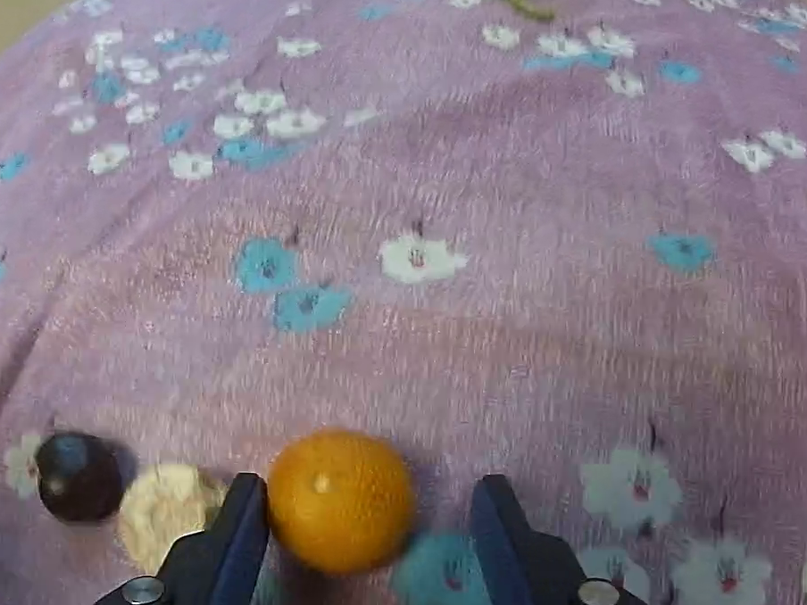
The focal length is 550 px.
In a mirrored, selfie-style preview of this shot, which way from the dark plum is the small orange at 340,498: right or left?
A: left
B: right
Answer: A
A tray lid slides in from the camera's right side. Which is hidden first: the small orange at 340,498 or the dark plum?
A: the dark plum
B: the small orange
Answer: B
